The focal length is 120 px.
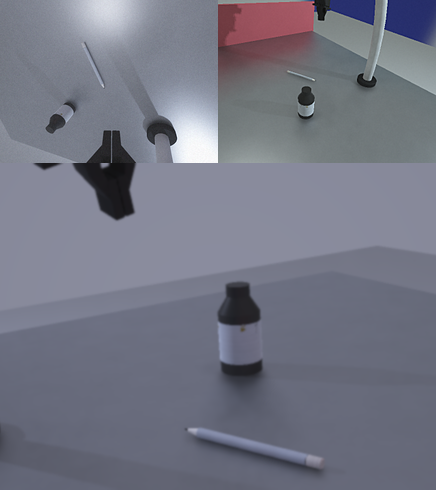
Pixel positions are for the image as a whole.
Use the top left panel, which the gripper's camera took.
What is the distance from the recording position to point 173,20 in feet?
0.810

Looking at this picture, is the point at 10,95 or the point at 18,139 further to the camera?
the point at 18,139

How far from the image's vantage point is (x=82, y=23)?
0.994 ft

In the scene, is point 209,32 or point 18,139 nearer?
point 209,32

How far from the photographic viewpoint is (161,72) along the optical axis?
302mm

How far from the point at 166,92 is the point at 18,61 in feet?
1.659

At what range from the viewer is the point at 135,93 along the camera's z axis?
1.153 feet

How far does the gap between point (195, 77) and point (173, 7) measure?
0.169 metres

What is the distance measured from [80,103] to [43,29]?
0.263 metres

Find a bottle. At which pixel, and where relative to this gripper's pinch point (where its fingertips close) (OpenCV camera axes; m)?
(60, 117), offset (-0.160, 0.060, 0.274)

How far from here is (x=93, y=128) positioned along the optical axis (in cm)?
47.8

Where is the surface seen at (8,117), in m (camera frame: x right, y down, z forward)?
(-0.537, 0.196, 0.636)

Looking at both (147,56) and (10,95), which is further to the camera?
(10,95)

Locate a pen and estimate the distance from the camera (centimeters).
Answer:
[92,63], 33.7 centimeters

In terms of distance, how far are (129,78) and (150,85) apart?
60 mm

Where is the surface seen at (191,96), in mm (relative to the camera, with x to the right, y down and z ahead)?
(218, 39, 307)

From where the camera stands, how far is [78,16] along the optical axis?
0.980 ft

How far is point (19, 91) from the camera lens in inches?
19.94

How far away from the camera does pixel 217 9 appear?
22.1 cm
